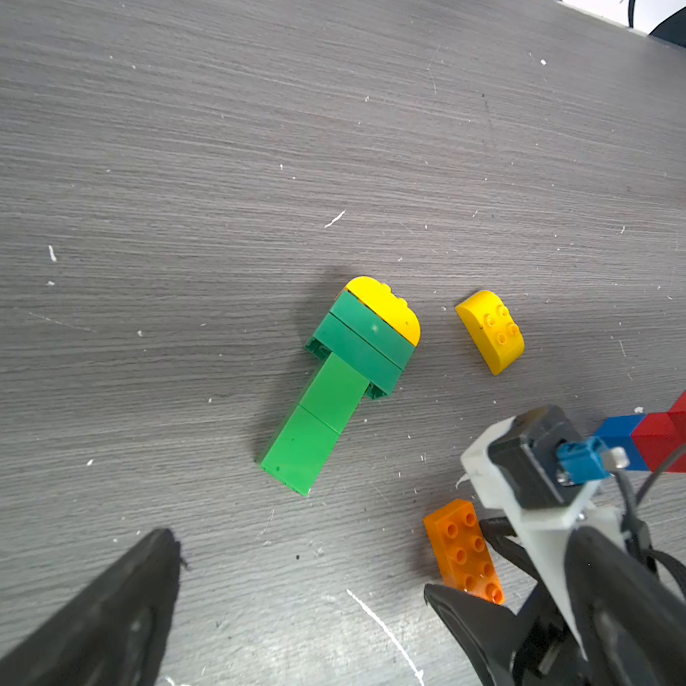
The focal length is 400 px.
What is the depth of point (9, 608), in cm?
19.8
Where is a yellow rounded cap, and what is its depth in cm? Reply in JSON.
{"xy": [385, 309], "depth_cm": 28.2}
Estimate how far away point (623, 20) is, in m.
0.61
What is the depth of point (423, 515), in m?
0.28
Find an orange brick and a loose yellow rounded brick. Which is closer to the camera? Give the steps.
Orange brick: pixel (461, 550), depth: about 26.5 cm
Loose yellow rounded brick: pixel (489, 331), depth: about 32.4 cm
Comparison: 26.5 < 32.4
Answer: orange brick
